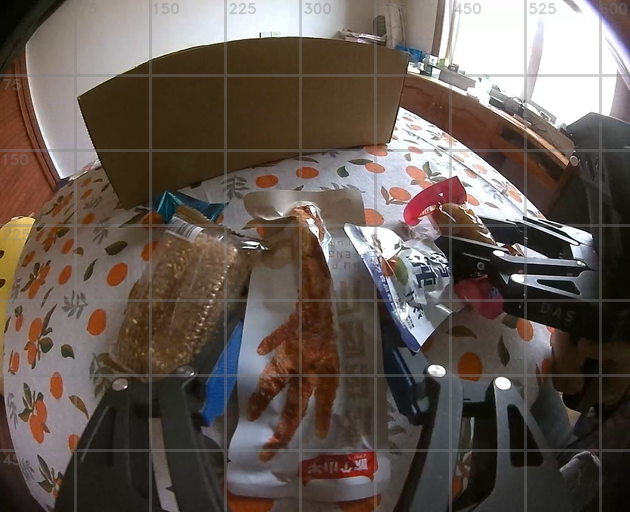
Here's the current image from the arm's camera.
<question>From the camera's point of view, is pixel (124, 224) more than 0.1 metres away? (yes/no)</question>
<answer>Yes</answer>
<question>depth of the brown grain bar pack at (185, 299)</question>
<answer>Roughly 0.094 metres</answer>
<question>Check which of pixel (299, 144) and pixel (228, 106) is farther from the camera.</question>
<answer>Pixel (299, 144)</answer>
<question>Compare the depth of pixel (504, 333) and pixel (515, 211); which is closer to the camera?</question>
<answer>Pixel (504, 333)</answer>
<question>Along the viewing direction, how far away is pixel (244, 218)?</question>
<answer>Roughly 0.170 metres</answer>
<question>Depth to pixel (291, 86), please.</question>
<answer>Roughly 0.161 metres</answer>
